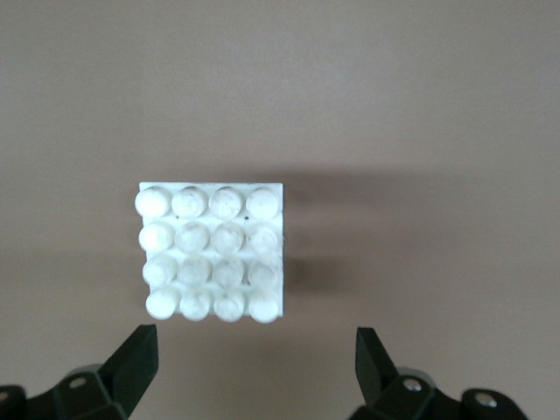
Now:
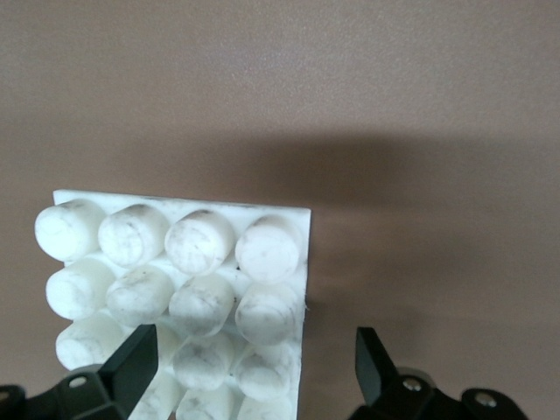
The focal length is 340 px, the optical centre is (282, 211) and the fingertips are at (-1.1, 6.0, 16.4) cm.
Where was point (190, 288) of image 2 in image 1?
[222, 227]
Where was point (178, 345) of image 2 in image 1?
[213, 266]
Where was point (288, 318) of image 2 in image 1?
[275, 238]
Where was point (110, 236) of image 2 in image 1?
[179, 202]
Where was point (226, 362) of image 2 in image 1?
[241, 272]
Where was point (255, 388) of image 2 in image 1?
[259, 281]
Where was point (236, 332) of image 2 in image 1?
[246, 255]
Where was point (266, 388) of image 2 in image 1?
[265, 280]
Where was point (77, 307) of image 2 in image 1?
[158, 245]
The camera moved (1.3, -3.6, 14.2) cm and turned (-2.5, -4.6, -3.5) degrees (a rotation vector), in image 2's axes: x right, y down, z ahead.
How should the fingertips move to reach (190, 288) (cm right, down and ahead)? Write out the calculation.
Match in image 1: (222, 227)
Lens distortion: small
With the camera's turn undone = (222, 227) rotated by (2.5, 4.6, 3.5) degrees = (249, 209)
Shift in y = 209 - 288 = -79 px
Pixels from centre = 209 - 211 = -2 px
Depth = (focal length * move down - pixels from centre * move ahead) / shift = (340 * (-3.6) - (-2) * 14.2) / (-79) = (-1224 - (-28.4)) / (-79) = -1195.6 / (-79) = 15.1 cm
Right of the camera = (x - centre x) * depth / focal length = (190 - 282) * 15.1 / 340 = -4.1 cm
Down from the camera = (y - centre y) * depth / focal length = (288 - 211) * 15.1 / 340 = 3.4 cm
Offset = (right, down, depth) - fingertips = (-4.1, 3.4, 15.1) - (-1.1, 6.0, 16.4) = (-3.0, -2.6, -1.3) cm
Between the fingers? no
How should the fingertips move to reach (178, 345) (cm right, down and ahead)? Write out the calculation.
Match in image 1: (213, 266)
Lens distortion: small
With the camera's turn undone = (213, 266) rotated by (2.5, 4.6, 3.5) degrees = (239, 247)
Shift in y = 247 - 345 = -98 px
Pixels from centre = 247 - 211 = 36 px
Depth = (focal length * move down - pixels from centre * move ahead) / shift = (340 * (-3.6) - 36 * 14.2) / (-98) = (-1224 - 511.2) / (-98) = -1735.2 / (-98) = 17.7 cm
Right of the camera = (x - centre x) * depth / focal length = (178 - 282) * 17.7 / 340 = -5.4 cm
Down from the camera = (y - centre y) * depth / focal length = (345 - 211) * 17.7 / 340 = 7.0 cm
Offset = (right, down, depth) - fingertips = (-5.4, 7.0, 17.7) - (-1.1, 6.0, 16.4) = (-4.3, 1.0, 1.3) cm
Between the fingers? maybe
